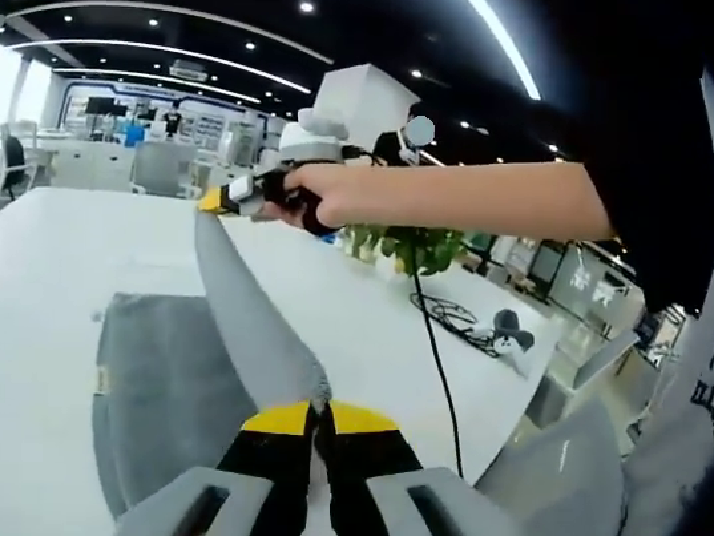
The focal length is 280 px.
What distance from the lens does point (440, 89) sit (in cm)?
328.2

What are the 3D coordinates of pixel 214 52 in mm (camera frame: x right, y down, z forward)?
(-2448, -3973, 3502)

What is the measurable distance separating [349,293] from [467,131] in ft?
15.104

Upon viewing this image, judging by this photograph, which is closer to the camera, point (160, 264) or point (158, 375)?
point (158, 375)

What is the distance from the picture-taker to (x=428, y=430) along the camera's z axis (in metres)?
0.333

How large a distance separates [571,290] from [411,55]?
17.753 feet

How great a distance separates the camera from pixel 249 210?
0.292 m

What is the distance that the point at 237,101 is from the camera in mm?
4894

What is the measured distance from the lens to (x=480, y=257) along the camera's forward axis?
2015mm

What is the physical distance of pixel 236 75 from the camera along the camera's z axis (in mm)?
4610

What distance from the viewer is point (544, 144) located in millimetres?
3281

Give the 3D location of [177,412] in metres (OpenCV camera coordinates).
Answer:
(-0.174, 0.144, 0.209)

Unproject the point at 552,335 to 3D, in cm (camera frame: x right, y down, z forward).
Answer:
(97.7, 32.2, 111.8)

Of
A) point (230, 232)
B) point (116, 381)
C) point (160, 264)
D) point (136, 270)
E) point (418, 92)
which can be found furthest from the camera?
point (418, 92)

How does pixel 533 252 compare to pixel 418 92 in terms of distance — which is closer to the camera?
pixel 418 92

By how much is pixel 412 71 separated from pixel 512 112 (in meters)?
1.469

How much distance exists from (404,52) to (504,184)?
369.2 cm

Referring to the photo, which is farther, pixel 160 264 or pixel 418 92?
pixel 418 92

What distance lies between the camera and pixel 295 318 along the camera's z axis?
18.93 inches

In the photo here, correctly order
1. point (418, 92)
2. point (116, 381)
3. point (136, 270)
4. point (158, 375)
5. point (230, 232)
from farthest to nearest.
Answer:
point (418, 92), point (230, 232), point (136, 270), point (158, 375), point (116, 381)

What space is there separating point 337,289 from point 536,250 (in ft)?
21.144

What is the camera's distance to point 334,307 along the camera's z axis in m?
0.578

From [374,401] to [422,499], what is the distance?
1.082 feet
